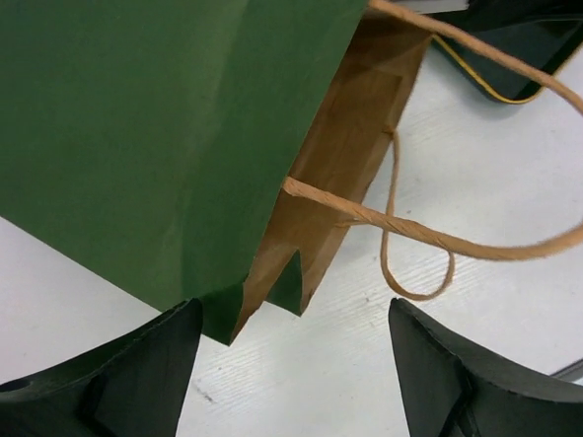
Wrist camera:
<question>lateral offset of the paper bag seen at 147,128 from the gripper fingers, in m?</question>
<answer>0.066 meters left.</answer>
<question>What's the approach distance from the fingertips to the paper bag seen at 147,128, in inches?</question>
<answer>~2.5 inches.</answer>
